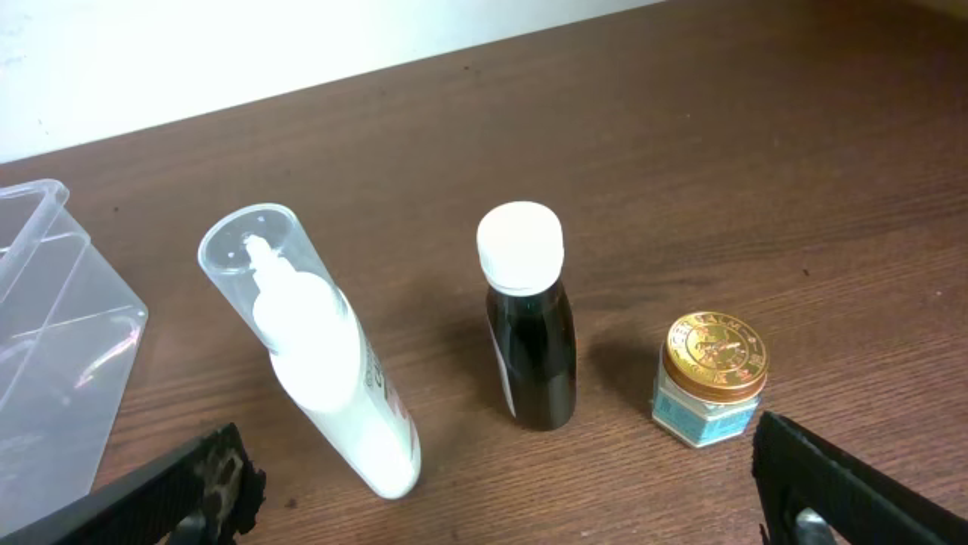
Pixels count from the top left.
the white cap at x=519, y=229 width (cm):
3
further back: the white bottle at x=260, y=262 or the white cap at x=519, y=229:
white cap
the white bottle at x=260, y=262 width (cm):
3
